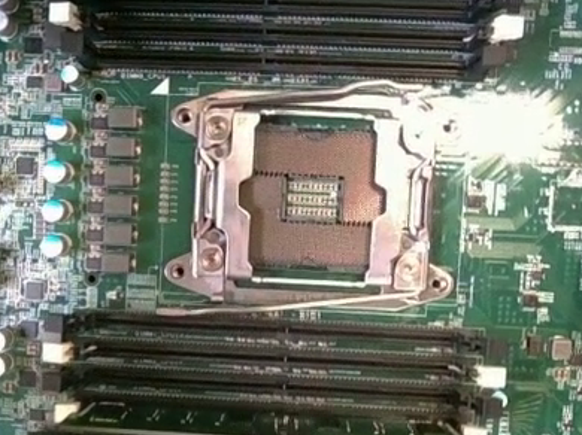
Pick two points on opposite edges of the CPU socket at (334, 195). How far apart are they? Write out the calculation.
True span ≈ 8.2 cm
Opposite edges: (196, 195), (430, 195)
Span in pixels = 430 - 196 = 234 px
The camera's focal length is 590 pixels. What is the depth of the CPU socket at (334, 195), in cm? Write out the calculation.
Distance = focal length * true span / span in pixels = 590 * 8.2 / 234 = 20.7 cm
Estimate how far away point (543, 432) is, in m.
0.211
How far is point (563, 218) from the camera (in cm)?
20.6
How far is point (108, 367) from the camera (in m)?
0.215
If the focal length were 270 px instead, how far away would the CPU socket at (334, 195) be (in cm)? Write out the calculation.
Distance = focal length * true span / span in pixels = 270 * 8.2 / 234 = 9.5 cm
